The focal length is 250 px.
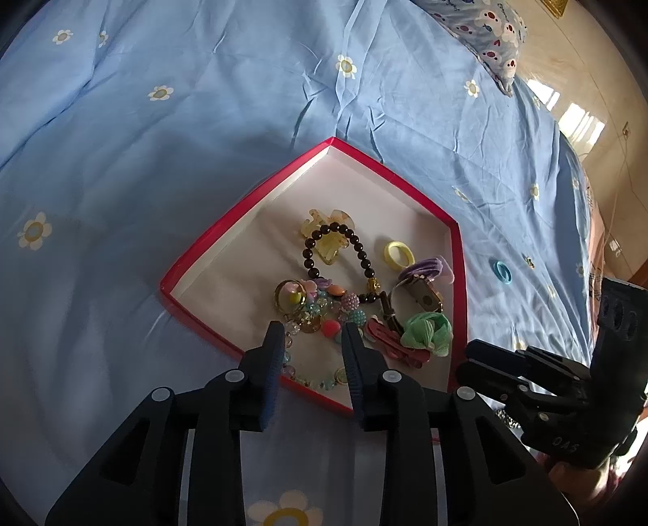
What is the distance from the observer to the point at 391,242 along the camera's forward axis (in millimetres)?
249

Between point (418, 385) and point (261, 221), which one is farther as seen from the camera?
point (261, 221)

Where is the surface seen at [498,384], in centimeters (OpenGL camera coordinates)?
(11.4, -7.2, -10.8)

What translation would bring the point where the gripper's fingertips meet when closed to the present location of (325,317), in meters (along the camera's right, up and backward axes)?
(0.009, 0.000, -0.038)

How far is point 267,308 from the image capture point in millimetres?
160

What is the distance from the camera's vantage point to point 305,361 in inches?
5.85

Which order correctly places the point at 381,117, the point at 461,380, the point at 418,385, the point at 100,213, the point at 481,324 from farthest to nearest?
the point at 381,117 > the point at 481,324 > the point at 100,213 > the point at 461,380 > the point at 418,385

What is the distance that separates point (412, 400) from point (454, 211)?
0.361 meters

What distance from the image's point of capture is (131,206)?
18.3 cm

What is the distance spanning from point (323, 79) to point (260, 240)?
346 millimetres

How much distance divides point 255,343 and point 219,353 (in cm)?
2.3

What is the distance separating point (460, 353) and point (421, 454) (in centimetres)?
16.7

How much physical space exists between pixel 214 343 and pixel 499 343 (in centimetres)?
30.0

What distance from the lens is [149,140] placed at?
0.235m

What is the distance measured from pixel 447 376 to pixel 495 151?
22.19 inches

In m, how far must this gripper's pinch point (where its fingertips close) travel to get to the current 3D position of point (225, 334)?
0.053

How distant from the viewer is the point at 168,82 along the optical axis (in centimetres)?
30.0

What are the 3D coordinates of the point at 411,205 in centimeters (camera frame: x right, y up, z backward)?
(13.7, 8.3, -31.8)

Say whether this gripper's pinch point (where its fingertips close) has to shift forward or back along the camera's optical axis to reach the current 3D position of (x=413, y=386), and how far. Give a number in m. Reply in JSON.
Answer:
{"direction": "back", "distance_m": 0.060}

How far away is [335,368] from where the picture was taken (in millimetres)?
152

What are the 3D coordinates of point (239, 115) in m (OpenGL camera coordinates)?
(-0.113, 0.236, -0.329)

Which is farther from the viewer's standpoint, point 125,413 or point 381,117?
point 381,117

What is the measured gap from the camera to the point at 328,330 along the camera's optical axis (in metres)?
0.163

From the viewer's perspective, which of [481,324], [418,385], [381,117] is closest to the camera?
[418,385]

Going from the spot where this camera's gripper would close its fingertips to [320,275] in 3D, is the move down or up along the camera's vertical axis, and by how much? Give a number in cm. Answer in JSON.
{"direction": "up", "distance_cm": 2.8}

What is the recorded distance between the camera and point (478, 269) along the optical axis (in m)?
0.300

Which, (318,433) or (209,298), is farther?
(209,298)
